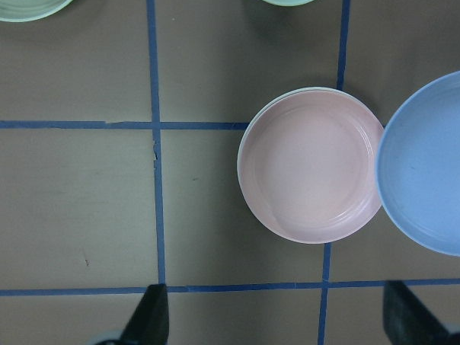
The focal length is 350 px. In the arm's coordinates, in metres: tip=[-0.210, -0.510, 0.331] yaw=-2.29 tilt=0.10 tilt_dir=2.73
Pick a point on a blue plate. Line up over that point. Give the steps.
Blue plate: at (432, 154)
Where the gripper would land: (248, 160)
Offset right in the picture ≈ 0.231 m
Offset up in the picture ≈ 0.011 m
Picture right, in the arm's axes = (cos(yaw), sin(yaw)) = (cos(-2.29), sin(-2.29)) = (-0.659, -0.752)
Picture up, in the arm's axes = (-sin(yaw), cos(yaw)) = (0.752, -0.659)
Move = offset right * picture right + offset up * picture up = 0.231 * (-0.659, -0.752) + 0.011 * (0.752, -0.659) = (-0.144, -0.181) m
Target = tip + move = (-0.210, -0.510) + (-0.144, -0.181) = (-0.354, -0.691) m
Distance to move = sqrt((-0.144)^2 + (-0.181)^2) = 0.231 m
Lined up before moving (within 0.02 m)? 0.231 >= 0.02, so no
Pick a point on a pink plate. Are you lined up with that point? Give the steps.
Pink plate: at (308, 148)
Where the gripper would land: (248, 160)
Offset right in the picture ≈ 0.086 m
Offset up in the picture ≈ 0.011 m
Picture right, in the arm's axes = (cos(yaw), sin(yaw)) = (cos(-2.29), sin(-2.29)) = (-0.659, -0.752)
Picture up, in the arm's axes = (-sin(yaw), cos(yaw)) = (0.752, -0.659)
Move = offset right * picture right + offset up * picture up = 0.086 * (-0.659, -0.752) + 0.011 * (0.752, -0.659) = (-0.048, -0.072) m
Target = tip + move = (-0.210, -0.510) + (-0.048, -0.072) = (-0.258, -0.582) m
Distance to move = sqrt((-0.048)^2 + (-0.072)^2) = 0.087 m
Lined up (within 0.02 m)? 0.087 >= 0.02, so no
